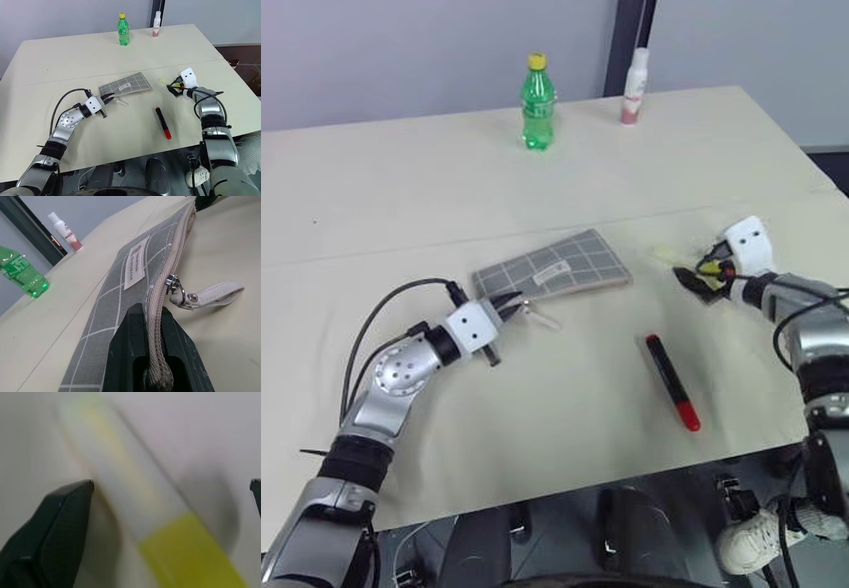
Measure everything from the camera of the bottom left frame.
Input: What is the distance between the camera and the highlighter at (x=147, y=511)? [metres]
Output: 0.097 m.
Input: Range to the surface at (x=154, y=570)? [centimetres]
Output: 8.0 cm.
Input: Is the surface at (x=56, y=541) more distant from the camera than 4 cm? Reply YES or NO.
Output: YES.
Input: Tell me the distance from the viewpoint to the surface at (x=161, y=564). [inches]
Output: 3.1 in.
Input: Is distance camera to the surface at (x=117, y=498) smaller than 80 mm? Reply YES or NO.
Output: NO.
